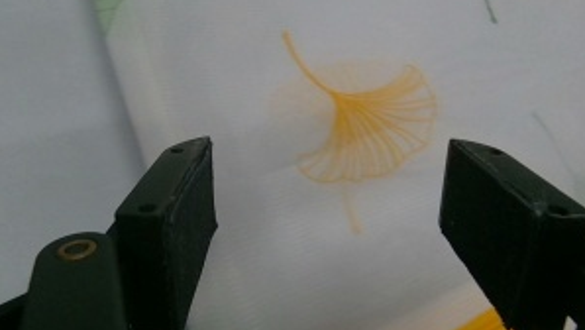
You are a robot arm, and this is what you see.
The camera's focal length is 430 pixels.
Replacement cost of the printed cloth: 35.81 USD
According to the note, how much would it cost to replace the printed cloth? Replacing the printed cloth would cost 35.81 USD.
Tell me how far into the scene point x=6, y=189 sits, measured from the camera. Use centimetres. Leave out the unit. 12.8
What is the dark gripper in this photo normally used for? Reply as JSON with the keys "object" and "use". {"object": "gripper", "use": "grasping and holding objects"}
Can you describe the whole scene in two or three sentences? Two black gripper jaws stand apart over a pale, whitish surface that looks like fabric. Between them is a yellow-orange fan-shaped leaf design with a thin curved stem. A bit of green shows at the top left, and something bright yellow peeks in at the lower right.
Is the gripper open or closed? It is open.
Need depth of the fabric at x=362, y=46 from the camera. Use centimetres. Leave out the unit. 16.5
